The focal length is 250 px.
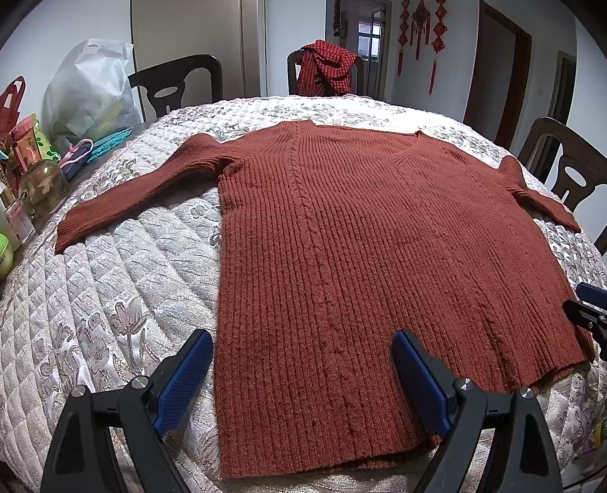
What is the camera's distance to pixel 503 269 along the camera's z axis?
142 millimetres

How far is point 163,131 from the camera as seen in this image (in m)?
0.391

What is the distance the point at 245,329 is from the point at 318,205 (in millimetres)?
108

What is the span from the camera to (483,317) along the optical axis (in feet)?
0.374

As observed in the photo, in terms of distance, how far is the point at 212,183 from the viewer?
0.742 ft

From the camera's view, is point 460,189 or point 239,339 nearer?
point 239,339

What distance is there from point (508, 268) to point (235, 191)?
9.16 inches

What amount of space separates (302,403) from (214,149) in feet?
0.814

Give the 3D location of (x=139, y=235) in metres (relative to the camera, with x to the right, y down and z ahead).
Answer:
(-0.138, -0.011, 0.174)

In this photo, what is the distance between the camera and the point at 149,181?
21.5 cm

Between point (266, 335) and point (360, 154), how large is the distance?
23.3 centimetres

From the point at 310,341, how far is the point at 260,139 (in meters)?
0.268

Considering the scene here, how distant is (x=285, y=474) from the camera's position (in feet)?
0.208

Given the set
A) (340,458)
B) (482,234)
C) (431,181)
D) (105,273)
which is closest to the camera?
(340,458)

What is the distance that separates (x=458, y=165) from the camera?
0.279 meters

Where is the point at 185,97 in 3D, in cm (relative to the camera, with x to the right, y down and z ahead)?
(-40.1, -52.2, 66.5)

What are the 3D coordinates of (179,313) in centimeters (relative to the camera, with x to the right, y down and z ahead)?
(-7.1, 3.8, 12.4)

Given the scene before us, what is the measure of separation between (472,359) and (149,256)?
218mm

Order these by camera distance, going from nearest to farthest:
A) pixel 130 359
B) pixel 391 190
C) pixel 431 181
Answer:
1. pixel 130 359
2. pixel 391 190
3. pixel 431 181

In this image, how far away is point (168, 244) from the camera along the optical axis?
6.52 inches

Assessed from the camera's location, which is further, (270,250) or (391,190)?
(391,190)

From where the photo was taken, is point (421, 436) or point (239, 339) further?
point (239, 339)

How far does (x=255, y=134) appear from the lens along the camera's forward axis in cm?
30.9
